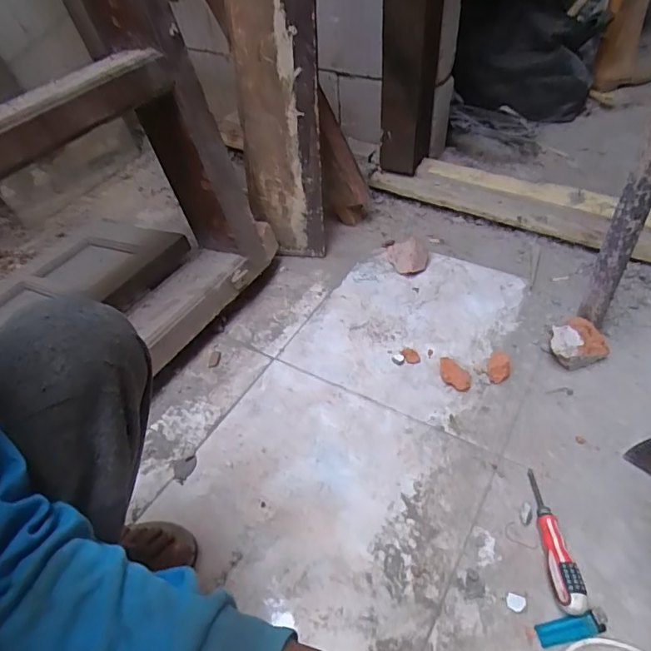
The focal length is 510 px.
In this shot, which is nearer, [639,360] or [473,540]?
[473,540]

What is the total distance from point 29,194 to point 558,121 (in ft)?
5.958

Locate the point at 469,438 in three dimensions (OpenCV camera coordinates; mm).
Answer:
(213, 167, 762)

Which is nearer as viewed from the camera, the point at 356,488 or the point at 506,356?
the point at 356,488

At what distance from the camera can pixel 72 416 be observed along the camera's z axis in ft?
1.198

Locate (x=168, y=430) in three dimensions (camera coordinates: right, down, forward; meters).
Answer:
(-0.247, 0.166, 0.809)

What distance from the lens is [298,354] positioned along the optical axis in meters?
0.904

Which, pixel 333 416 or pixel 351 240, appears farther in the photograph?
pixel 351 240

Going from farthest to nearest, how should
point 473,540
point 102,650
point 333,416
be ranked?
point 333,416, point 473,540, point 102,650

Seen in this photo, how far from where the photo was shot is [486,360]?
33.45 inches

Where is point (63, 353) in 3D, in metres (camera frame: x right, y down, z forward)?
(-0.184, 0.020, 0.362)

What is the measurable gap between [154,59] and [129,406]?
571 mm

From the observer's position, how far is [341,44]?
3.857 ft

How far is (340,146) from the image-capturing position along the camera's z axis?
105.9cm

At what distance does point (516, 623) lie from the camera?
1.921 feet

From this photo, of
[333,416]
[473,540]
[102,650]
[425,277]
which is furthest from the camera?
[425,277]

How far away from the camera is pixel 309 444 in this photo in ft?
2.524

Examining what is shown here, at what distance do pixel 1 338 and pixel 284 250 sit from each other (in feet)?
2.442

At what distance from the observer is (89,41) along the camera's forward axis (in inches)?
49.07

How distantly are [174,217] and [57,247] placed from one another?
0.271m

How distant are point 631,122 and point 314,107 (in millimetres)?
959

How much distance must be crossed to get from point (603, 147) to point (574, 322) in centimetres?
69.6

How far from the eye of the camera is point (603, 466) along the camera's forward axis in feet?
2.350
